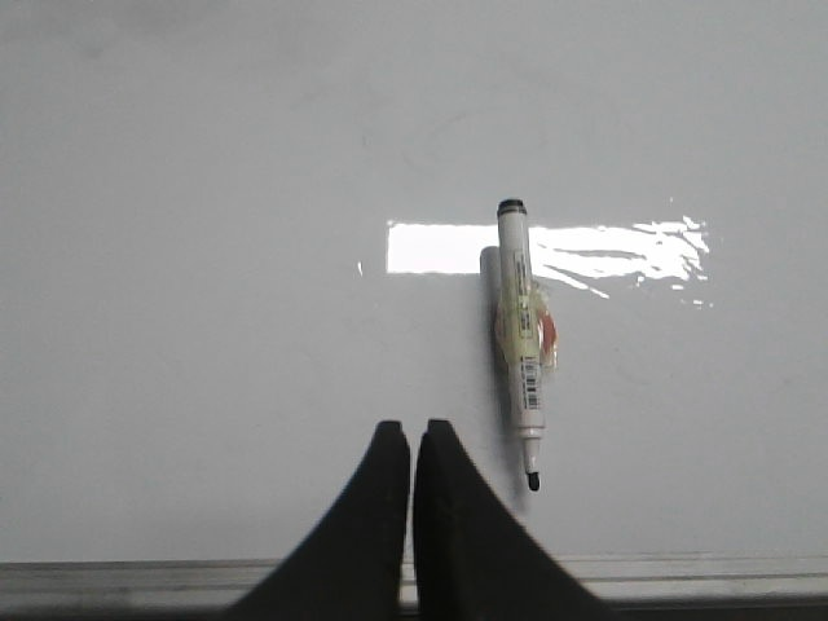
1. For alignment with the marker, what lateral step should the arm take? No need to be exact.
Right 6 cm.
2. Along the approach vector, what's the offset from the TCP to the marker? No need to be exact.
18 cm.
